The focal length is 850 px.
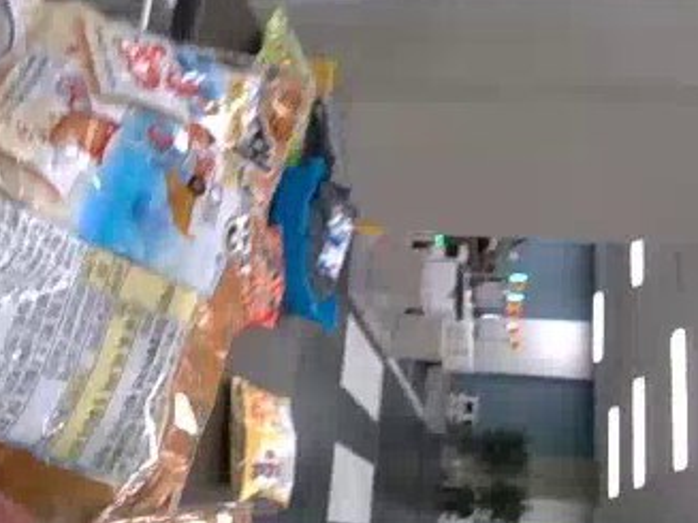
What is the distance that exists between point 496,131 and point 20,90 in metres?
1.563

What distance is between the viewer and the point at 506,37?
160.7 cm

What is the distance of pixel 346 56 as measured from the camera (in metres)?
1.670

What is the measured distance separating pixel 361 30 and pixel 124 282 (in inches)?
59.90

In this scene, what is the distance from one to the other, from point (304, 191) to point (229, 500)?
1.752 ft

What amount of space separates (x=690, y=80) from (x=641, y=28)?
12.9 centimetres

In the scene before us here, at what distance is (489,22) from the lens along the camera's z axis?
161.9cm

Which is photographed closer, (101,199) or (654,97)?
(101,199)

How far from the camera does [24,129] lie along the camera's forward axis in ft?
0.714

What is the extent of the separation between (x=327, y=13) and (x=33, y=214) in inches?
61.60

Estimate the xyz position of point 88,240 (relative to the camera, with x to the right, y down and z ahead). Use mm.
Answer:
(-70, -6, 221)

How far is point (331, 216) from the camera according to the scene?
63.10 inches

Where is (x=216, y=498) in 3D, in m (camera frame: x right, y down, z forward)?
(-0.198, 0.352, 1.250)

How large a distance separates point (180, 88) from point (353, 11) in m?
1.505

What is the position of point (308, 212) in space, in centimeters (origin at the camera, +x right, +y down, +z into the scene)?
(-7.4, -8.7, 147.9)

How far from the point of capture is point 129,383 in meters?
0.219

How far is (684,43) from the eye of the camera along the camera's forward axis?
5.043 ft

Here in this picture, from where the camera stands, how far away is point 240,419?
1259mm

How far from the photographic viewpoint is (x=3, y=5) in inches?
8.96
